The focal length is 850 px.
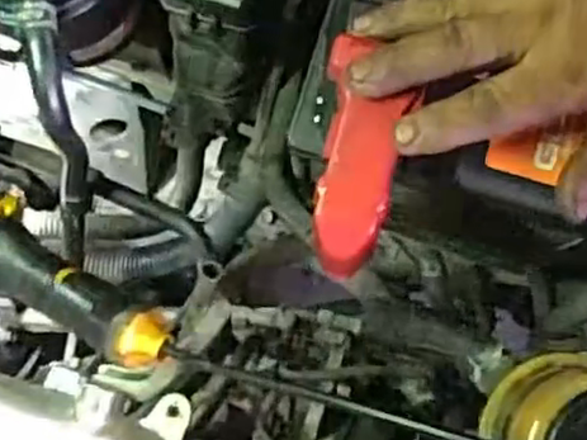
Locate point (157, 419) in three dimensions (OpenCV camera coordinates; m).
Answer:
(-0.071, 0.104, 0.464)

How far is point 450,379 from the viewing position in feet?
2.07

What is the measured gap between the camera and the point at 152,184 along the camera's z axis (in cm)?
84.4

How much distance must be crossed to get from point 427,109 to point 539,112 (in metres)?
0.05

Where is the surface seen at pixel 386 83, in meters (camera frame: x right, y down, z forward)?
(0.039, -0.058, 0.352)

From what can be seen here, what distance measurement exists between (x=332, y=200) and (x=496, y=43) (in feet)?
0.32

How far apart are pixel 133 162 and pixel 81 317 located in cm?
34.7

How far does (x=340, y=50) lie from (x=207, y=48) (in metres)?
0.12

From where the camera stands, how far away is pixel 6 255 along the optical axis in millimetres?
472

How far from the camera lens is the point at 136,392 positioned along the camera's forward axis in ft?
1.53

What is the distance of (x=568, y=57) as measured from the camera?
340 mm

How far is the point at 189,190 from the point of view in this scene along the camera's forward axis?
62.8 centimetres

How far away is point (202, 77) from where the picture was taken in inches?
19.80

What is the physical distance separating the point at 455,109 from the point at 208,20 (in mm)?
165

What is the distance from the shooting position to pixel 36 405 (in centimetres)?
45.4

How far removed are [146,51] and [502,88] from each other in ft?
0.98

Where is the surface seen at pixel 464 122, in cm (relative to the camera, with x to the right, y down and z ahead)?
(7.2, -4.1, 35.0)

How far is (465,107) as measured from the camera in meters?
0.35
